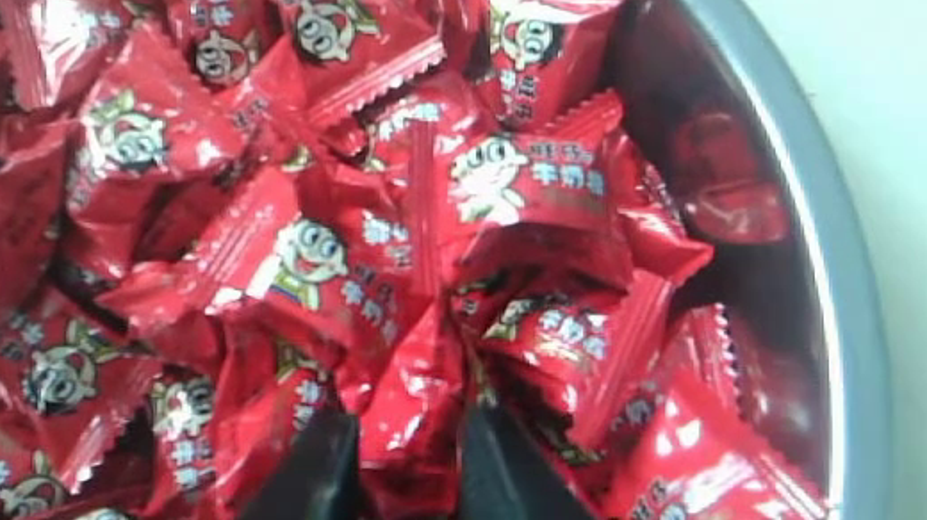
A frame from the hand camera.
> I'd like the distance from the camera to the steel bowl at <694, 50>. Answer in cm. Just the number.
14.8
> fingertips to the red candy at <551, 6> under 20 cm? Write 1 for yes and 0 for no.
1
> L/R offset to the steel bowl from the tips? Answer in cm.
4.8 to the right
> The steel bowl: how far above or below the gripper axis, as the wrist camera sees it? Answer in cm.
4.9 up
